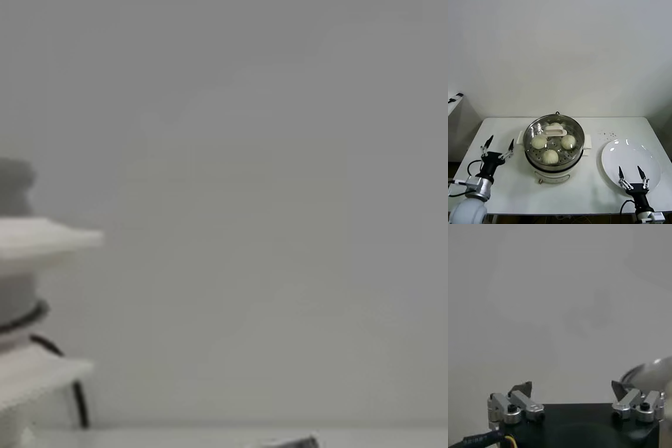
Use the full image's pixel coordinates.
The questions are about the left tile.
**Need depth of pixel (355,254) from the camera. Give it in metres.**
I'd estimate 0.658 m.

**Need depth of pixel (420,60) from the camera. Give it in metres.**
I'd estimate 0.632 m.

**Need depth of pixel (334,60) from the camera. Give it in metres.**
I'd estimate 0.653 m.

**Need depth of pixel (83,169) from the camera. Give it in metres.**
I'd estimate 0.724 m.

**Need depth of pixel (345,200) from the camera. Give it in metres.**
I'd estimate 0.658 m.

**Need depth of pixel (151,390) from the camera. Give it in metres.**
I'd estimate 0.718 m.

